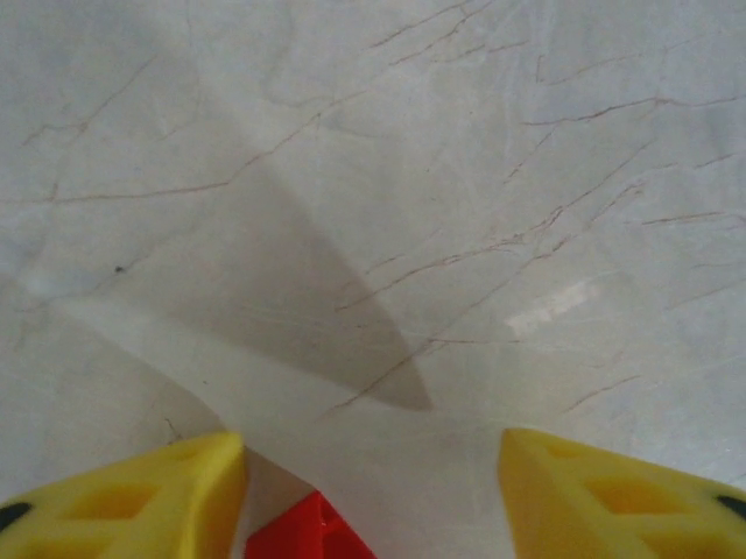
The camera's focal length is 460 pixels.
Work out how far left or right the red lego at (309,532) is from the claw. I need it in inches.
0.5 in to the left, approximately.
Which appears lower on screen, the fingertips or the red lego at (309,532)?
In the shot, the red lego at (309,532) appears lower than the fingertips.
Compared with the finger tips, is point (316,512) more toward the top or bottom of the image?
Point (316,512) is nearer the bottom of the image than the finger tips.
